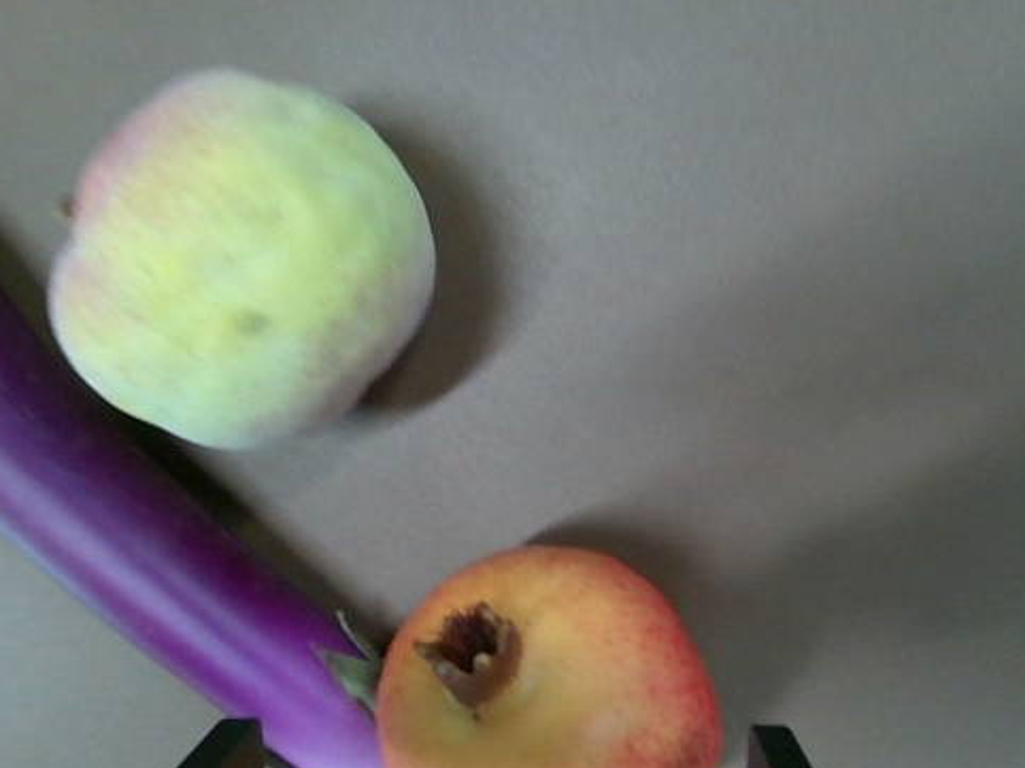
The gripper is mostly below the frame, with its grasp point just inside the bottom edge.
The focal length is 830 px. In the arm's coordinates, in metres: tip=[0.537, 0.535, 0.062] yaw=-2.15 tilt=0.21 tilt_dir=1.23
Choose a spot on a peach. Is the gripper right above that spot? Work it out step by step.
Peach: pixel (243, 273)
Where the gripper would land: (512, 741)
Error right in the image ≈ -0.049 m
Error up in the image ≈ 0.092 m
Image right, in the arm's axes = (cos(yaw), sin(yaw)) = (cos(-2.15), sin(-2.15)) = (-0.547, -0.837)
Image up, in the arm's axes = (-sin(yaw), cos(yaw)) = (0.837, -0.547)
Move = error right * image right + error up * image up = -0.049 * (-0.547, -0.837) + 0.092 * (0.837, -0.547) = (0.104, -0.009) m
Target = tip + move = (0.537, 0.535) + (0.104, -0.009) = (0.641, 0.526) m
Length of the move = sqrt(0.104^2 + (-0.009)^2) = 0.104 m
Lined up (within 0.02 m)? 0.104 >= 0.02, so no
